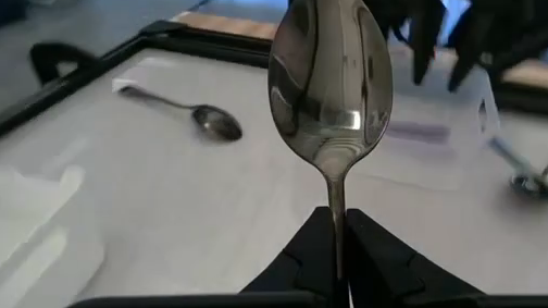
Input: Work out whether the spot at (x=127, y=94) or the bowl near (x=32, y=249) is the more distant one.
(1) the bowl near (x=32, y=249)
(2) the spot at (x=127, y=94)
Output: (2) the spot at (x=127, y=94)
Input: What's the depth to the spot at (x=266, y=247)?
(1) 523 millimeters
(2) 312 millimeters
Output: (2) 312 millimeters
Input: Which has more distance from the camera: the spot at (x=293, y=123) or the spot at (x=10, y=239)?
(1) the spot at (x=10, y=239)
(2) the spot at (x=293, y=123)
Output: (1) the spot at (x=10, y=239)
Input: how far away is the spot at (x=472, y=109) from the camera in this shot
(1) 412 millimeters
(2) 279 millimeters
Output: (1) 412 millimeters
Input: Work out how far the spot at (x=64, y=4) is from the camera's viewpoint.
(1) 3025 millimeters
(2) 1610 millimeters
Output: (1) 3025 millimeters
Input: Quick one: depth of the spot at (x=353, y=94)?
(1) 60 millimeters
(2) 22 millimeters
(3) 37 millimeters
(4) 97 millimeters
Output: (4) 97 millimeters
